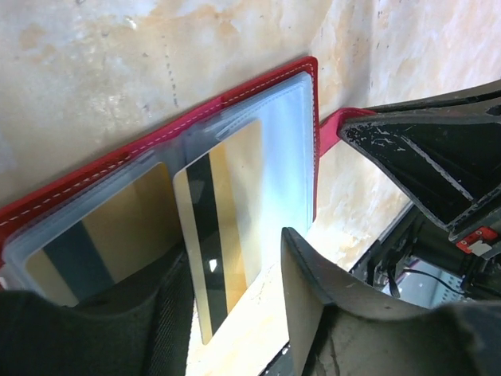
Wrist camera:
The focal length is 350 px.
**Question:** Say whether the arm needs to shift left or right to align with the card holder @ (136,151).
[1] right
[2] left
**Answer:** 2

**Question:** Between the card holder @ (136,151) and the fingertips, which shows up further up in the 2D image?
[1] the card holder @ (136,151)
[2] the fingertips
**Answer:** 1

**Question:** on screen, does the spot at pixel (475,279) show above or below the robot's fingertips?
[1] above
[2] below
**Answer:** 2

